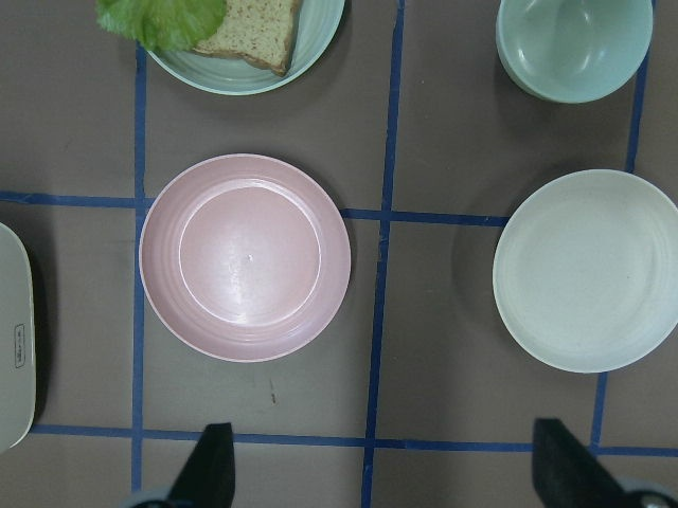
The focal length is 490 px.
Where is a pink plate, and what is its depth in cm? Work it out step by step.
Pixel: (246, 249)
Endpoints: (140, 258), (350, 258)
Apparent size = 350 - 140 = 210 px
True size ≈ 20.4 cm
Depth = focal length * true size / apparent size = 490 * 20.4 / 210 = 47.6 cm
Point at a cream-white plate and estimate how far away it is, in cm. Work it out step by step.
Pixel: (585, 277)
Endpoints: (585, 170), (585, 372)
Apparent size = 372 - 170 = 202 px
True size ≈ 20.0 cm
Depth = focal length * true size / apparent size = 490 * 20.0 / 202 = 48.5 cm
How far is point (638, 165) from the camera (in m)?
0.49
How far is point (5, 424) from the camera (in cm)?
45.3
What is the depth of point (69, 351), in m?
0.50
